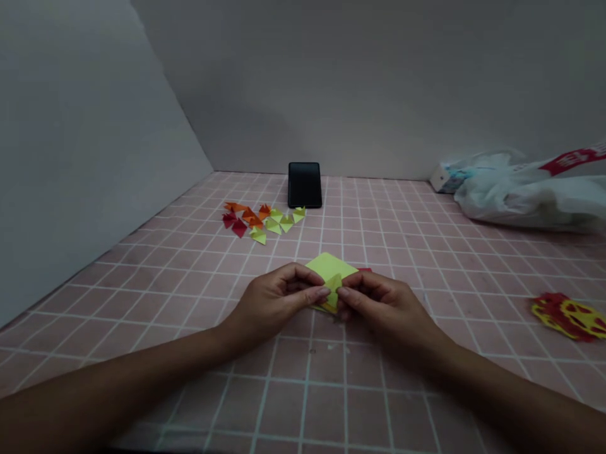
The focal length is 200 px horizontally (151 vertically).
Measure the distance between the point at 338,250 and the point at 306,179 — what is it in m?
0.243

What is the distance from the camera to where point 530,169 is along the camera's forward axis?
381 millimetres

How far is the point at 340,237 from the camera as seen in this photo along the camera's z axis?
14.72 inches

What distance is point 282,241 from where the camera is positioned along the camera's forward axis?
0.365 m

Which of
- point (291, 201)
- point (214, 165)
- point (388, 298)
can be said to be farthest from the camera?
point (214, 165)

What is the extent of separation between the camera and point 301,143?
0.572m

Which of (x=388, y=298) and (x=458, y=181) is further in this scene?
(x=458, y=181)

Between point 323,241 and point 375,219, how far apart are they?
13.7 cm

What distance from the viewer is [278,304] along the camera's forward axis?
0.636ft

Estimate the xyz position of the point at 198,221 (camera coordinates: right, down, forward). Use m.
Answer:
(-0.211, -0.014, 0.412)

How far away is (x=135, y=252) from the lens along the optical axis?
0.348m

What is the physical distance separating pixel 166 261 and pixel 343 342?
310mm

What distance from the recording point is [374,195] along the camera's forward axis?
49.1cm

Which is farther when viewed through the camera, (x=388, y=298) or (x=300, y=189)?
(x=300, y=189)

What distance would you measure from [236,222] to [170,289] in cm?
18.5

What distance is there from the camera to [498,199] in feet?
1.210

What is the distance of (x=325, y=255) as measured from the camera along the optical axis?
0.328 m

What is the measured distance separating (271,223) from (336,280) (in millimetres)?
229

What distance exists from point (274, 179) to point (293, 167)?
0.291 feet

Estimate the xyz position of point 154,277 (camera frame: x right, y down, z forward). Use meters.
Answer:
(-0.227, 0.103, 0.310)

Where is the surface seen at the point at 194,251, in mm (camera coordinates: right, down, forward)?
(-187, 58, 348)

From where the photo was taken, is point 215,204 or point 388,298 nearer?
point 388,298

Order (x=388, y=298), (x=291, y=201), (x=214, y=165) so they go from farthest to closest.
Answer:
(x=214, y=165)
(x=291, y=201)
(x=388, y=298)
